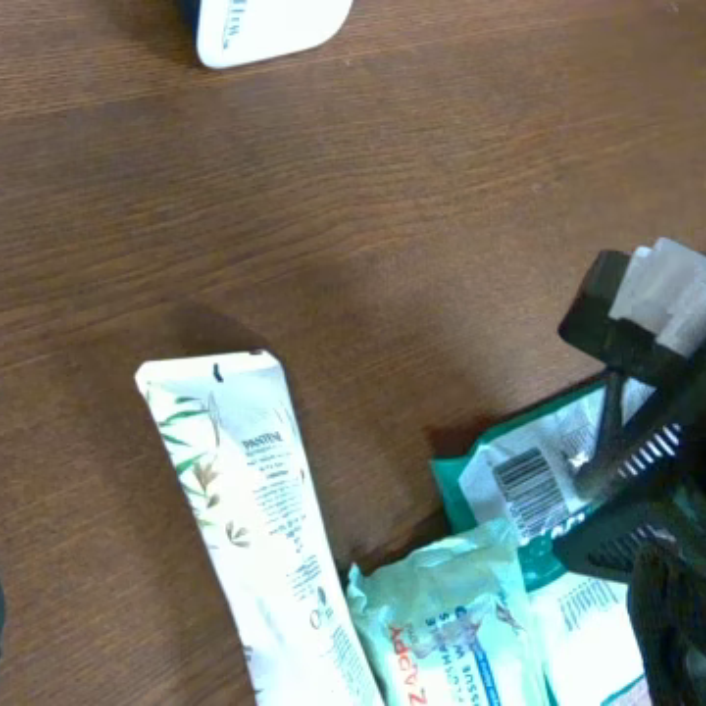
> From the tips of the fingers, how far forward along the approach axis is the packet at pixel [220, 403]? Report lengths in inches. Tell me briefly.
5.6 inches.
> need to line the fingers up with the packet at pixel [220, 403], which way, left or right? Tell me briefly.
Confirmed: left.
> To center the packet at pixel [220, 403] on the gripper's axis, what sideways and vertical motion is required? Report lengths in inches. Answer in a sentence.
It's 1.5 inches to the left and 2.1 inches down in the gripper's frame.
